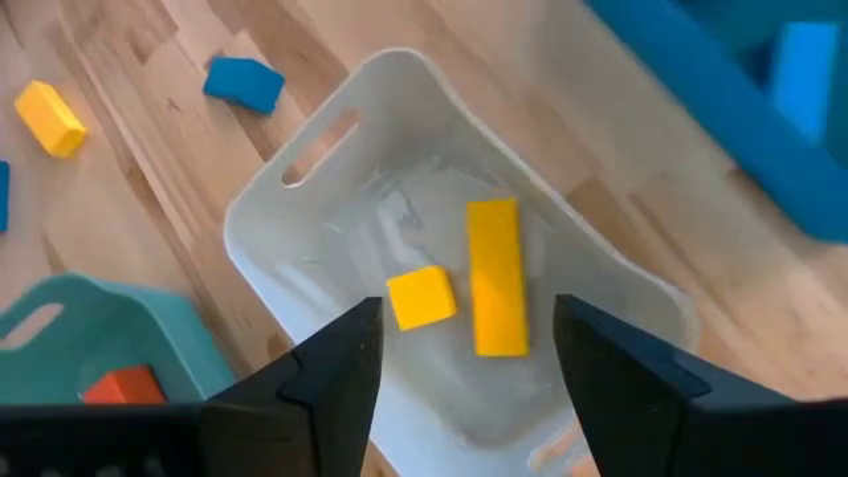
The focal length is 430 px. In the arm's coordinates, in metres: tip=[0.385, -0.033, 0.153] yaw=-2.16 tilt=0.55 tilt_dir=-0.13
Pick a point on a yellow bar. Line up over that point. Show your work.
Yellow bar: at (494, 277)
Spot straight below the gripper: (515, 304)
Error right in the image: about -0.011 m
Error up in the image: about 0.015 m
Image right, in the arm's axes = (cos(yaw), sin(yaw)) = (cos(-2.16), sin(-2.16)) = (-0.556, -0.831)
Image up, in the arm's axes = (-sin(yaw), cos(yaw)) = (0.831, -0.556)
Move = error right * image right + error up * image up = -0.011 * (-0.556, -0.831) + 0.015 * (0.831, -0.556) = (0.019, 0.001) m
New position = tip + move = (0.385, -0.033) + (0.019, 0.001) = (0.404, -0.032) m
Distance to move = sqrt(0.019^2 + 0.001^2) = 0.019 m
Already lined up (within 0.02 m)? 0.019 < 0.02, so yes
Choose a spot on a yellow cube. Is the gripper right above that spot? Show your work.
Yellow cube: at (423, 297)
Spot straight below the gripper: (515, 304)
Error right in the image: about -0.052 m
Error up in the image: about 0.004 m
Image right, in the arm's axes = (cos(yaw), sin(yaw)) = (cos(-2.16), sin(-2.16)) = (-0.556, -0.831)
Image up, in the arm's axes = (-sin(yaw), cos(yaw)) = (0.831, -0.556)
Move = error right * image right + error up * image up = -0.052 * (-0.556, -0.831) + 0.004 * (0.831, -0.556) = (0.032, 0.041) m
New position = tip + move = (0.385, -0.033) + (0.032, 0.041) = (0.417, 0.008) m
Distance to move = sqrt(0.032^2 + 0.041^2) = 0.052 m
Lined up (within 0.02 m)? 0.052 >= 0.02, so no
